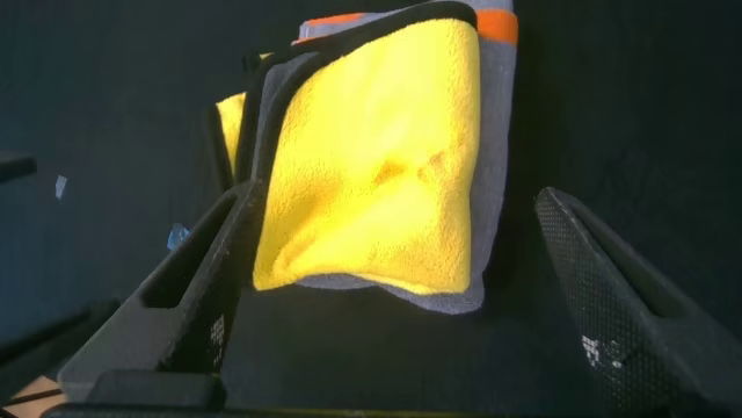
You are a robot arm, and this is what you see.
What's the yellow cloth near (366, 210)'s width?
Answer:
107 millimeters
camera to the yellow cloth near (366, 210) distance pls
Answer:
197 millimeters
